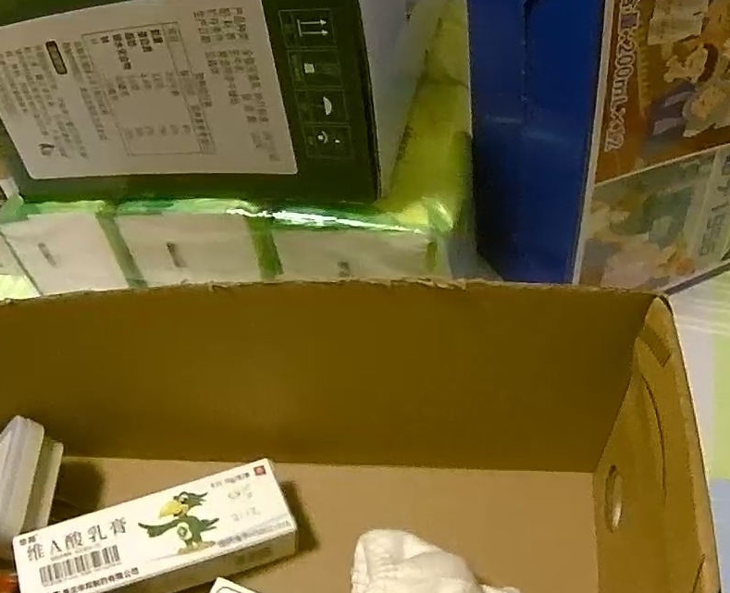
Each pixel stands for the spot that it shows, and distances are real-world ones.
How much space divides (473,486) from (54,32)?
28.4cm

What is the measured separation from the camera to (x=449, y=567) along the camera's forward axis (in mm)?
252

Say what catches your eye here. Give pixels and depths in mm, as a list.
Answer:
- green carton [185,65]: 274 mm
- blue milk carton [675,85]: 277 mm

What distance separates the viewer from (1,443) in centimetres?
30.6

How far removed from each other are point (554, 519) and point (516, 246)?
0.144 m

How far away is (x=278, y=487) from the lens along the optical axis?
0.981 feet

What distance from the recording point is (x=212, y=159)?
310 millimetres

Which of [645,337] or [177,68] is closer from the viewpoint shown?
[645,337]

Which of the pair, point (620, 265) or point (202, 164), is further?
point (620, 265)

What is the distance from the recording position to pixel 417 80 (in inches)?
14.78

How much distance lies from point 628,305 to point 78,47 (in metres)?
0.245

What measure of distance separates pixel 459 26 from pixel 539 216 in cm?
17.8

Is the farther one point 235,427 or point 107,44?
point 235,427

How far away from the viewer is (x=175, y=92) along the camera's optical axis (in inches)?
11.23

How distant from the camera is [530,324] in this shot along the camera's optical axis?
241 mm

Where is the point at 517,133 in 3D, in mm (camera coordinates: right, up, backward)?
(73, 80, -324)

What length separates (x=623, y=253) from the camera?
34.3cm

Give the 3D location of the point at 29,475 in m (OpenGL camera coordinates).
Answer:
(-0.156, -0.078, -0.287)
